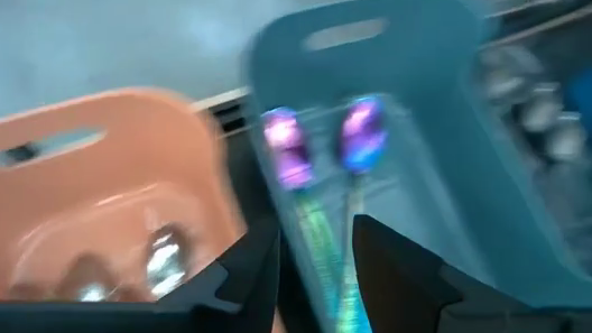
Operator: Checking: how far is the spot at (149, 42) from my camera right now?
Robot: 34 centimeters
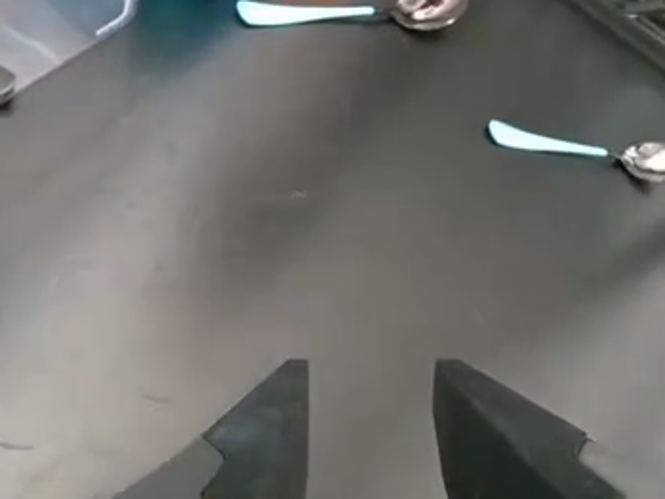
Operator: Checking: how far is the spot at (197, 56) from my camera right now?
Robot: 33 centimeters
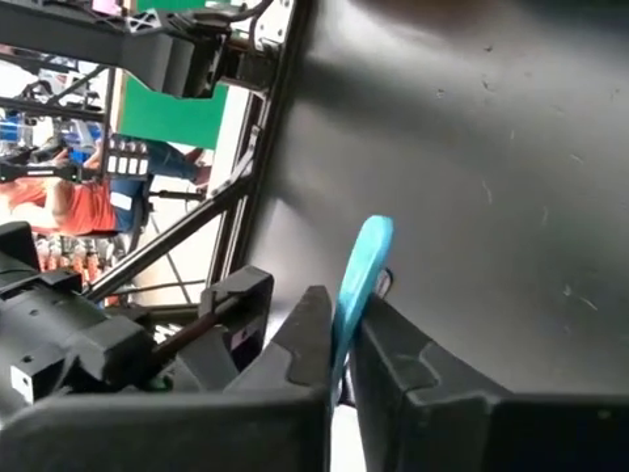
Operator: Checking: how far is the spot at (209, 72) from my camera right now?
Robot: 46 centimeters
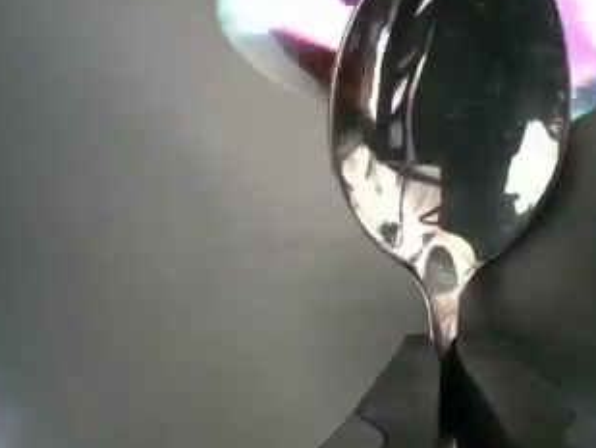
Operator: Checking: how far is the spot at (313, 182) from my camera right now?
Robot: 13 centimeters
